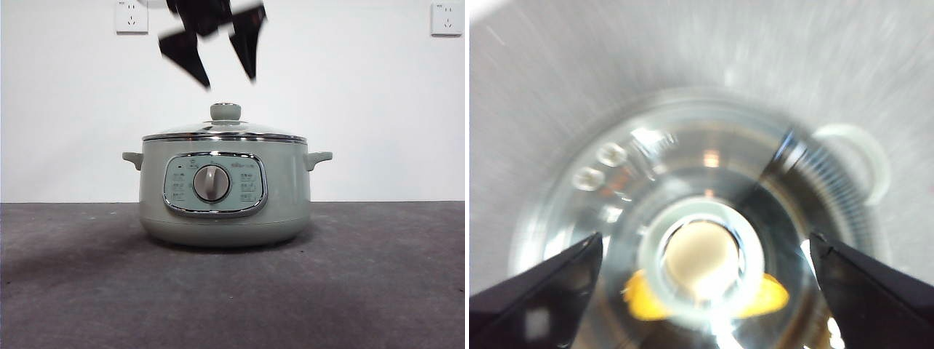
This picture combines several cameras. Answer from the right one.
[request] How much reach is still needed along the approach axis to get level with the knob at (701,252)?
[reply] Looking down the gripper's axis, the fingertips are behind the knob at (701,252) by 29 mm.
